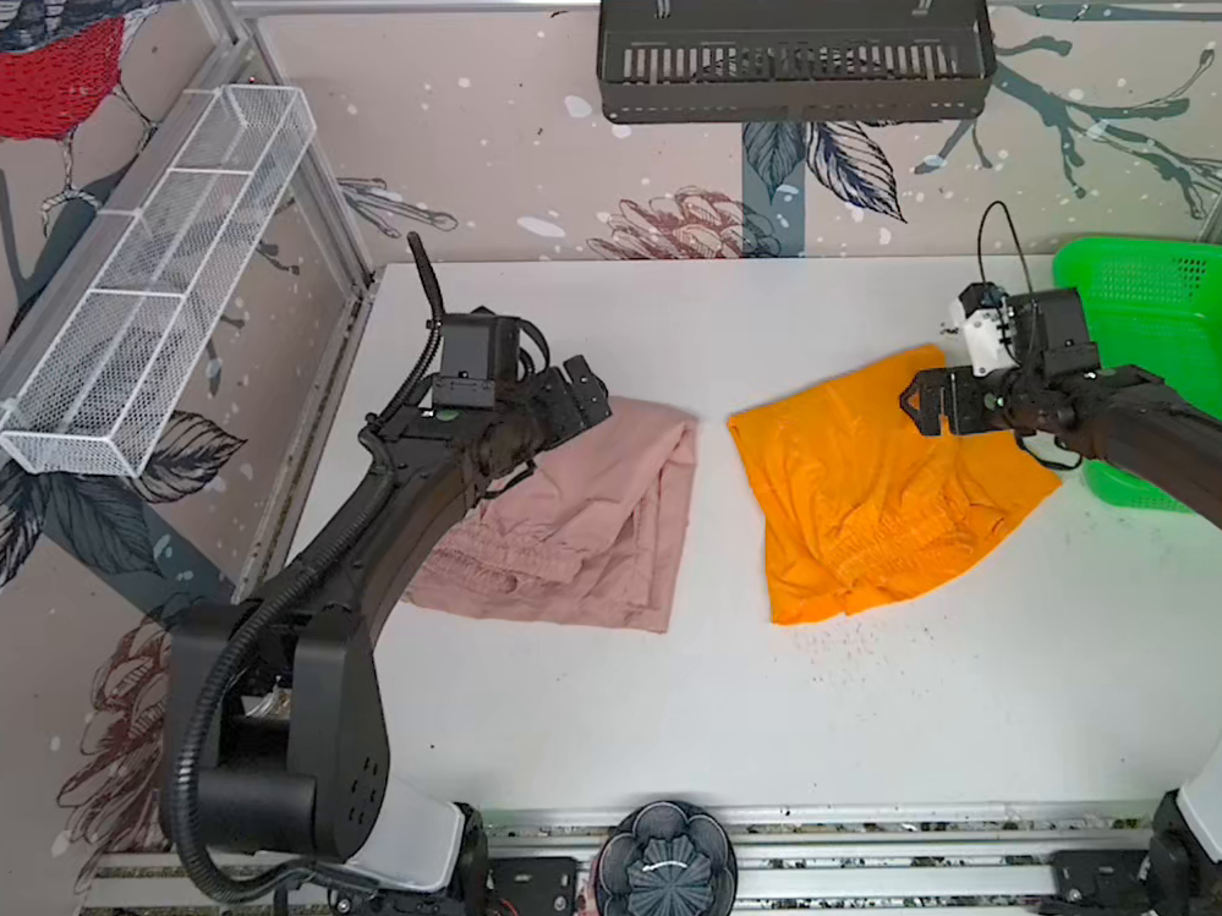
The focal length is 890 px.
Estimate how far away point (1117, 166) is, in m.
1.155
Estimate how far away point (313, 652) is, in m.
0.440
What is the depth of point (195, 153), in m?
0.863
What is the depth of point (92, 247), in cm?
74.7
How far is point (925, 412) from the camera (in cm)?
87.0
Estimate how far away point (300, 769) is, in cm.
43.8
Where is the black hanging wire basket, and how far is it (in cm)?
(695, 64), 107.6 cm
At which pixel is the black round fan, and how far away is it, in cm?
(667, 872), 75.2 cm
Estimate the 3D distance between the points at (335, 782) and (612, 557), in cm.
50.6
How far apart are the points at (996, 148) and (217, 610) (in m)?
0.991
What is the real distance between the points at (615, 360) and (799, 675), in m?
0.472
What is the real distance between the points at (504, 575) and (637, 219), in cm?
52.0
